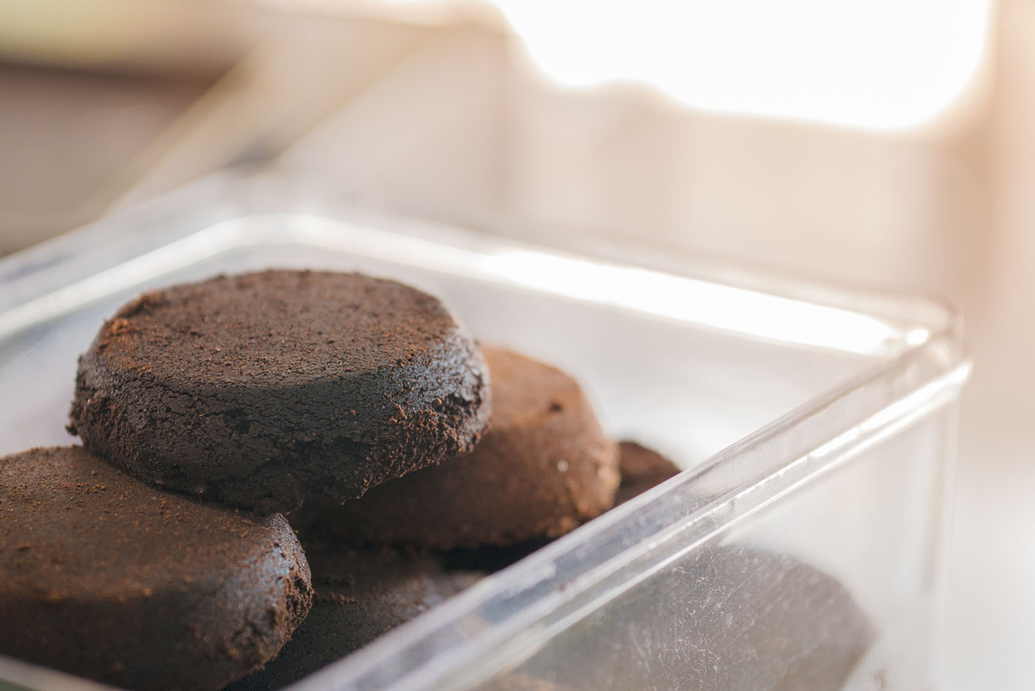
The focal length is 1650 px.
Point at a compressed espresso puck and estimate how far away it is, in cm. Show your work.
Position in the image: (281, 386)
Edges: (76, 395), (486, 380)
Apparent size = sqrt((486 - 76)^2 + (395 - 380)^2) = 410 px
True size: about 5.8 cm
Distance = focal length * true size / apparent size = 1650 * 5.8 / 410 = 23.3 cm
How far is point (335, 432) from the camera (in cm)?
22.7
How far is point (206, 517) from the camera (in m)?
0.222
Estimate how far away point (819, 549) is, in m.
0.253
